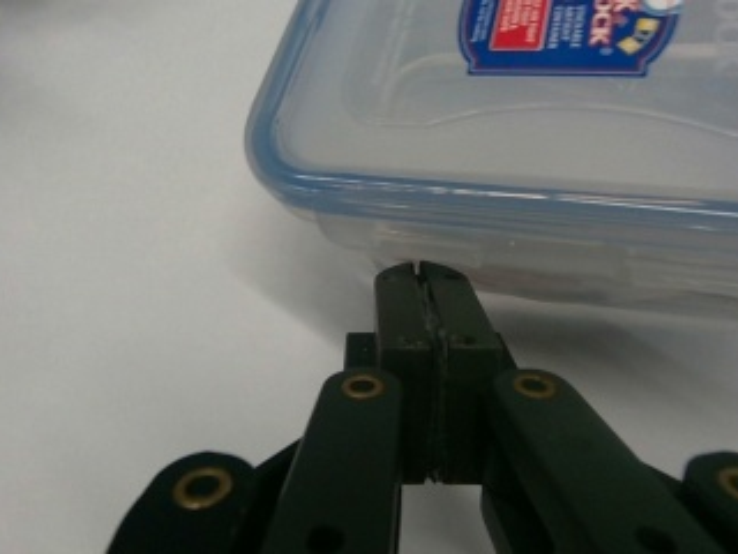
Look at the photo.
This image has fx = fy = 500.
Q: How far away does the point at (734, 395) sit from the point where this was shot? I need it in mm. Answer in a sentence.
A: Seen from the camera, the point at (734, 395) lies at a depth of 111 millimeters.
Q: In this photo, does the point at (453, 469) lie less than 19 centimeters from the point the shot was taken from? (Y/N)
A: Y.
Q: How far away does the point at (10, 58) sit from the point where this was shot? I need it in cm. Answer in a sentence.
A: The distance from the camera to the point at (10, 58) is 23.7 centimeters.
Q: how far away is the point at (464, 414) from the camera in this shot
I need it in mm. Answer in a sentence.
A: Looking through the camera, the point at (464, 414) is about 76 millimeters away.
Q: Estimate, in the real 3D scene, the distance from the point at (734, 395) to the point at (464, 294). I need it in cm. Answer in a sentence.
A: In the real scene, the point at (734, 395) and the point at (464, 294) are separated by 7.2 centimeters, point to point.
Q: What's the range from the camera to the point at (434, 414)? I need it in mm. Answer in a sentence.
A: The z-distance from the camera to the point at (434, 414) is 78 millimeters.
